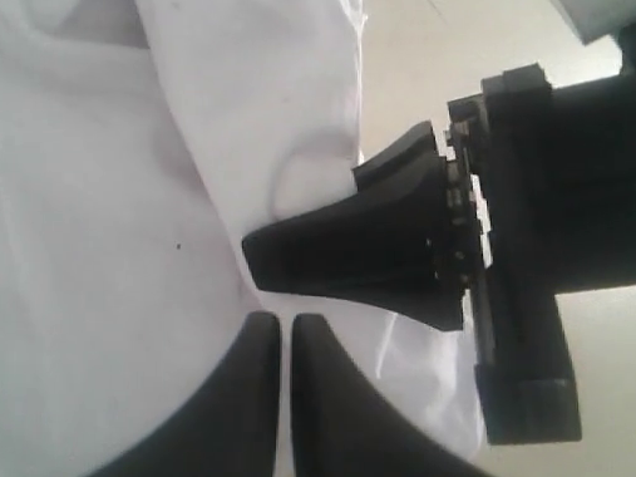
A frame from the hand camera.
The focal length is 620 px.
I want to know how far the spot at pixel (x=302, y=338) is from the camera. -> 10.4 centimetres
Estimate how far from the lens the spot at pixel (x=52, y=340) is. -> 24.9 centimetres
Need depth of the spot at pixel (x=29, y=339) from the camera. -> 24.4 centimetres
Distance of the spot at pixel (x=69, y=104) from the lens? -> 26.9 centimetres
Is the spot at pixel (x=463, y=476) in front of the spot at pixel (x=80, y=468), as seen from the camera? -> yes
